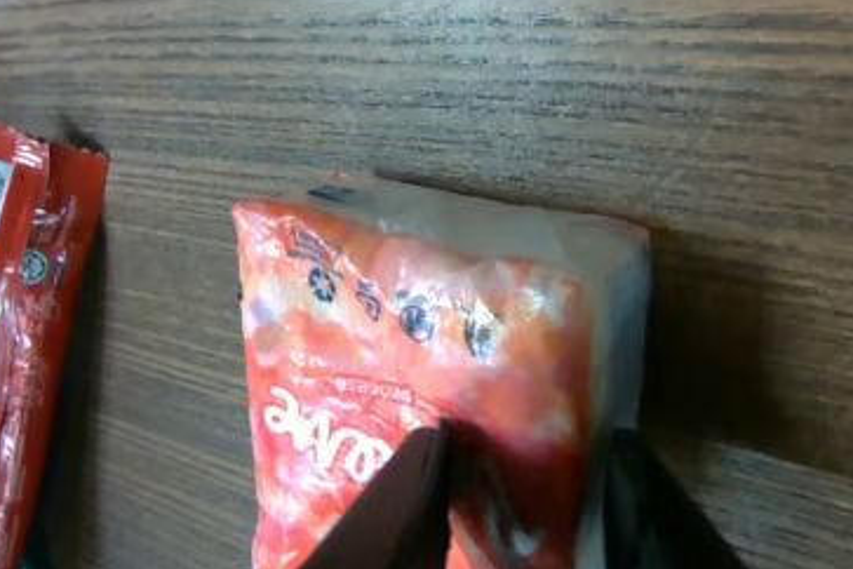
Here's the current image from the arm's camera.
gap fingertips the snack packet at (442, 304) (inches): 0.9
